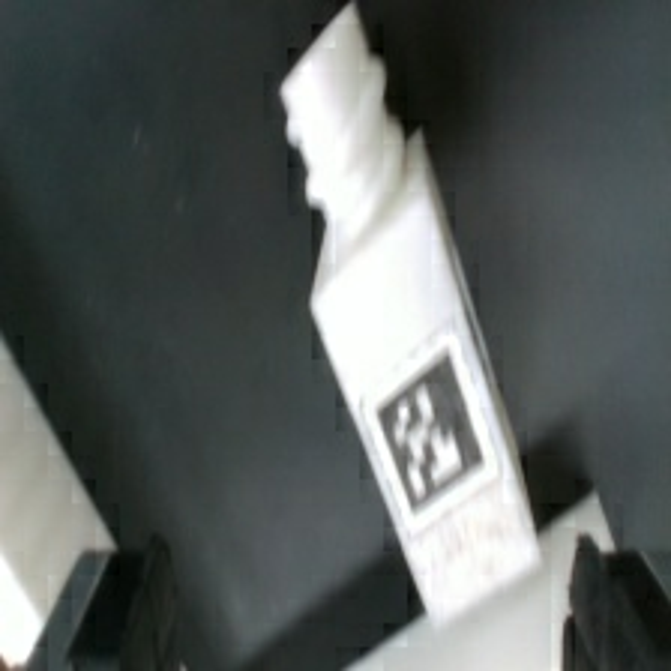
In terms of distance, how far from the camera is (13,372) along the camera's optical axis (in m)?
0.16

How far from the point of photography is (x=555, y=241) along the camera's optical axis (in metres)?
0.13

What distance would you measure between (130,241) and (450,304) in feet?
0.32

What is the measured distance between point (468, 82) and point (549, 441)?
0.220 ft

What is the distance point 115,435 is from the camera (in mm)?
162

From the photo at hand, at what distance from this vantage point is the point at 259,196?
0.14m

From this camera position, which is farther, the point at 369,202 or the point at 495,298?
the point at 495,298

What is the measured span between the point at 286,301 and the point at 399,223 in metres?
0.05

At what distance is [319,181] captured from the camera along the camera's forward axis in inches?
4.28

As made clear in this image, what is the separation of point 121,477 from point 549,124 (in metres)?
0.15

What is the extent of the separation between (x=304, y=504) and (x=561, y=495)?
0.08 m

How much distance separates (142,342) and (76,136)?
39mm

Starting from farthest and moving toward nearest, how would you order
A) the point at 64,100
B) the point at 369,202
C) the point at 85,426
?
the point at 85,426 > the point at 64,100 > the point at 369,202

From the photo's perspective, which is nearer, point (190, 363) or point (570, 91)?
point (570, 91)

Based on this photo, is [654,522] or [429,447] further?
[654,522]

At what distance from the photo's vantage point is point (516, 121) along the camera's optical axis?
0.12 m

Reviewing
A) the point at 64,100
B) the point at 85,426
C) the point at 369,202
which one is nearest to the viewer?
the point at 369,202

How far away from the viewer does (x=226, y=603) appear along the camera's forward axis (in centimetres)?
17.5

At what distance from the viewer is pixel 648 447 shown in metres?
0.14

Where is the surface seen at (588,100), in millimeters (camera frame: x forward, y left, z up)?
(120, -63, 33)

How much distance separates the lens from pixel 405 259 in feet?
0.34

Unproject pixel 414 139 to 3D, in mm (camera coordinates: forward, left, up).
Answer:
(124, -20, 28)

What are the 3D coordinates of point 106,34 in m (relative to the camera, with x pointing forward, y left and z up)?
(0.129, 0.064, 0.045)
